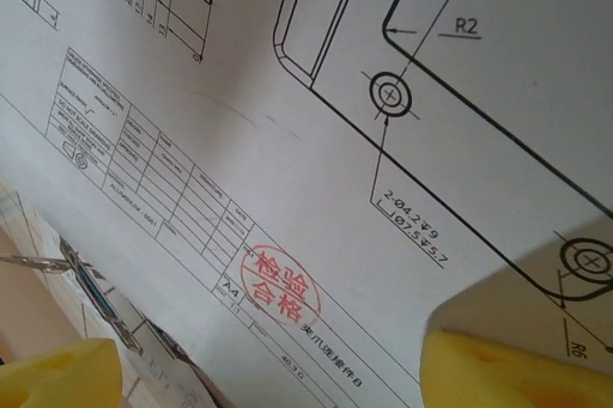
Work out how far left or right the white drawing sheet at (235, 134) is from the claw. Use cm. 0.7cm left
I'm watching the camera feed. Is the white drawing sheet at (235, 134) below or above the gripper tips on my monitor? above
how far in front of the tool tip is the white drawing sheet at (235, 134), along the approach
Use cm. about 2.8cm
